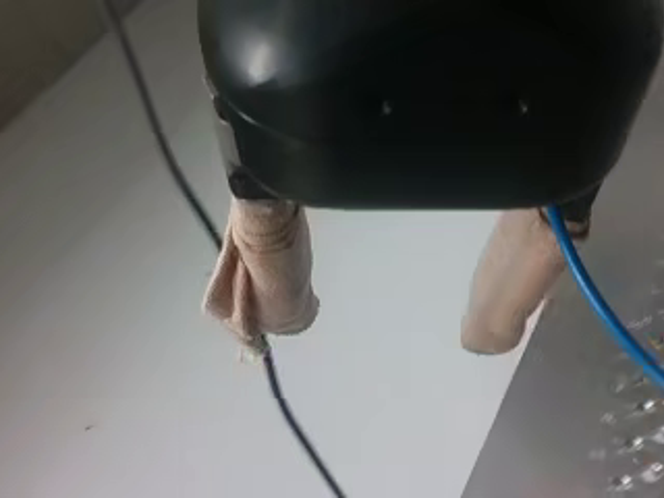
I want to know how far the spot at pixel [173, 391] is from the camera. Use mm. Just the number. 1219
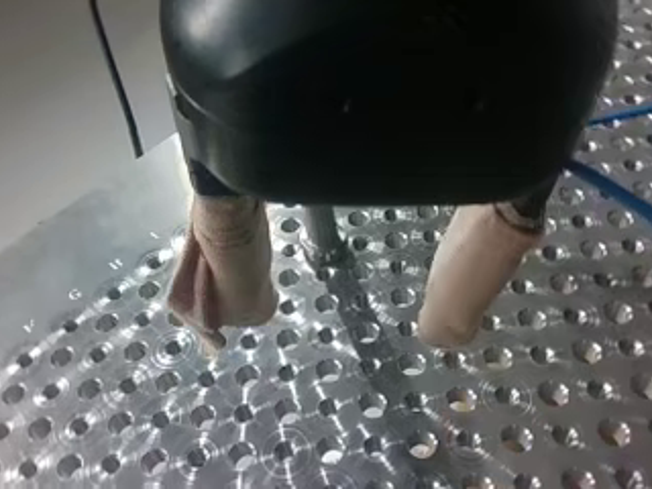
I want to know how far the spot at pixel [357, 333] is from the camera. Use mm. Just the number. 216
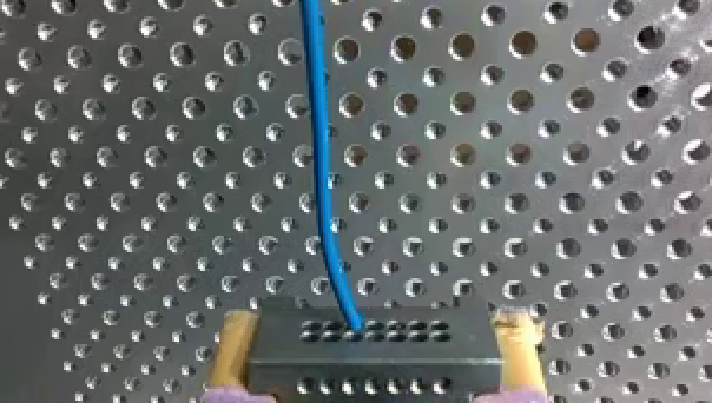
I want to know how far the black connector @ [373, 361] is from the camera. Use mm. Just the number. 106
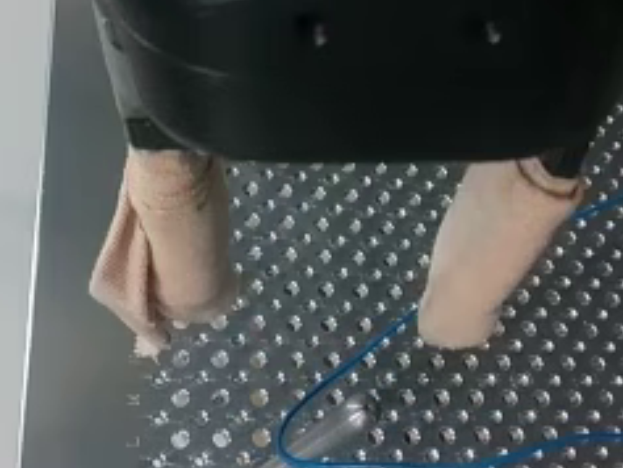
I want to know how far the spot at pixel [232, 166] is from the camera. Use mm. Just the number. 453
